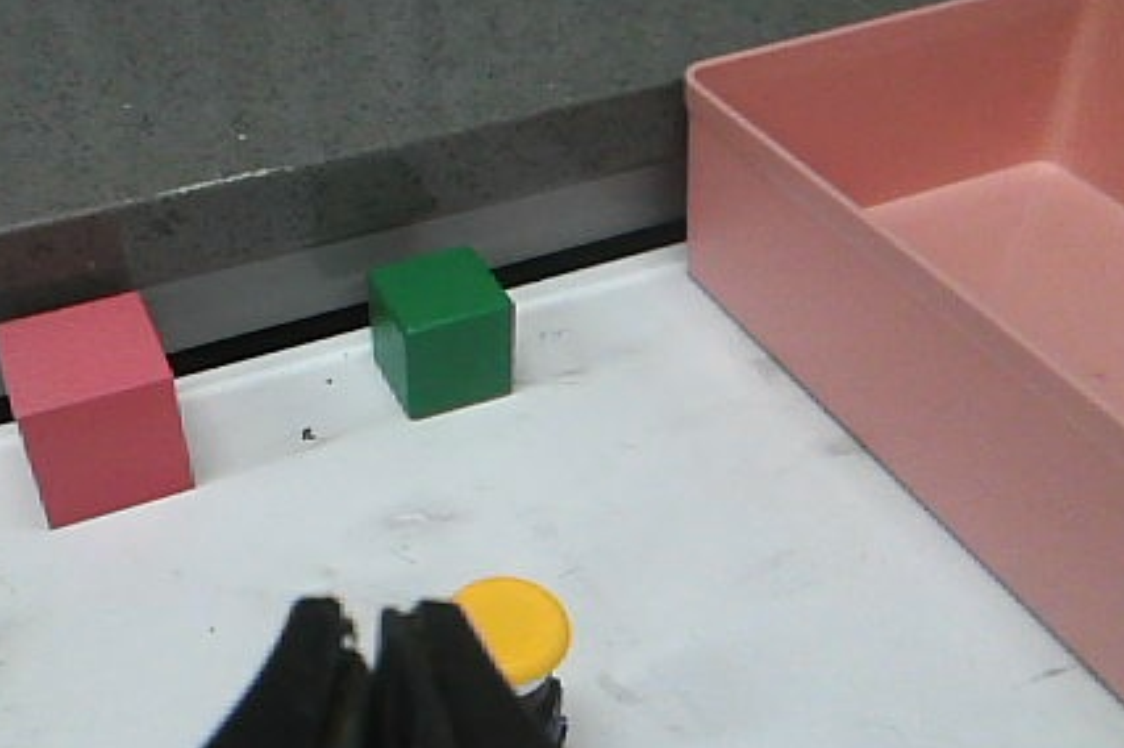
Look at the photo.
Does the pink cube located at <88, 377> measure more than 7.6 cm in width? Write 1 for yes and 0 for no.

0

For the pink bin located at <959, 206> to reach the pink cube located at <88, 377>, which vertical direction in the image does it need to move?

down

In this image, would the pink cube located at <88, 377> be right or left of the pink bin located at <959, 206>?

left

